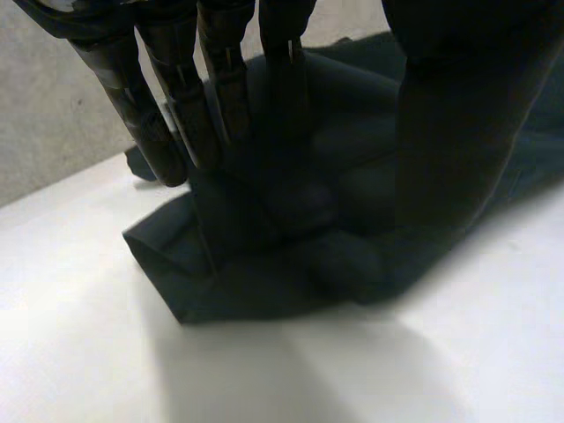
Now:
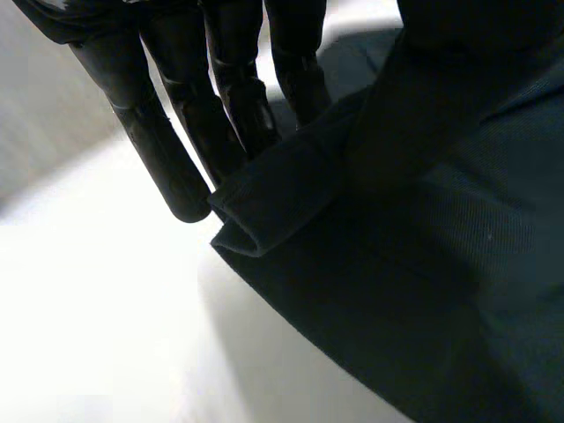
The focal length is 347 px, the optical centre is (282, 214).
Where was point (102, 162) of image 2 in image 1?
[23, 213]
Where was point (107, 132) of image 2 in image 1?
[36, 183]
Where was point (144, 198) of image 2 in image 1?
[58, 247]
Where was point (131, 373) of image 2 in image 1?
out of view
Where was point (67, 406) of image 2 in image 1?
out of view
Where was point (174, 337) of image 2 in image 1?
[45, 411]
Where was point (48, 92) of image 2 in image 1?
out of view
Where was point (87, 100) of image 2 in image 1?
[18, 149]
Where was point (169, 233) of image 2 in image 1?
[76, 284]
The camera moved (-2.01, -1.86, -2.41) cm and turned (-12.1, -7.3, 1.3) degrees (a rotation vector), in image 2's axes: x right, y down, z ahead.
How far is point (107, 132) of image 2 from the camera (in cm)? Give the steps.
Same point in image 1: (36, 183)
Lens distortion: small
Corrected for the turn = (36, 183) rotated by (12.1, 7.3, -1.3) degrees = (88, 117)
Shift in x = 88 - 107 = -19 px
Pixels from centre = 88 - 282 = -194 px
Depth = (focal length * move right - pixels from centre * move ahead) / shift = (347 * (-2.01) - (-194) * (-2.41)) / (-19) = (-697.47 - 467.54) / (-19) = -1165.01 / (-19) = 61.3 cm
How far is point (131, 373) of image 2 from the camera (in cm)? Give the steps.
Same point in image 1: out of view, so can't triangulate
Estimated depth ≈ 20.5 cm
